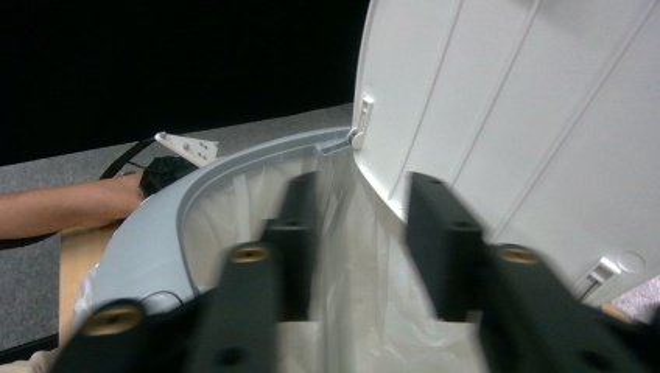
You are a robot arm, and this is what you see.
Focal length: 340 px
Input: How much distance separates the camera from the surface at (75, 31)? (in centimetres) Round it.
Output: 83 centimetres
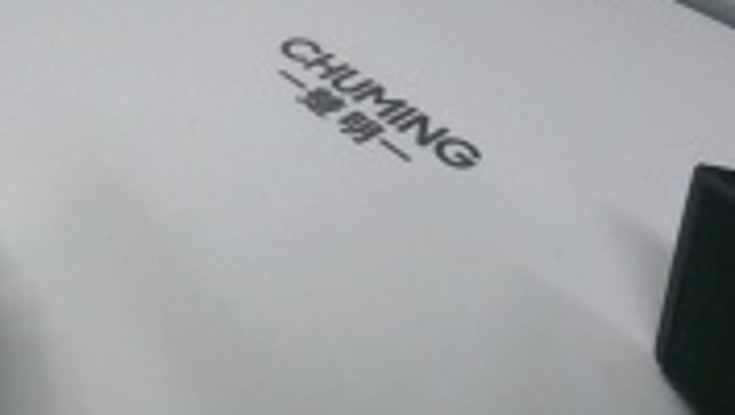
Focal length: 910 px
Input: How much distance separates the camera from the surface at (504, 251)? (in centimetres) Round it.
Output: 11 centimetres
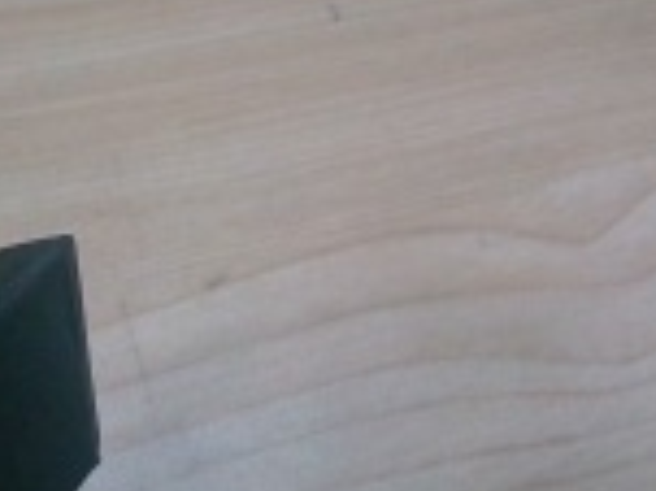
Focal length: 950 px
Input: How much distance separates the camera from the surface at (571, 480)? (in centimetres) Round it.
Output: 15 centimetres
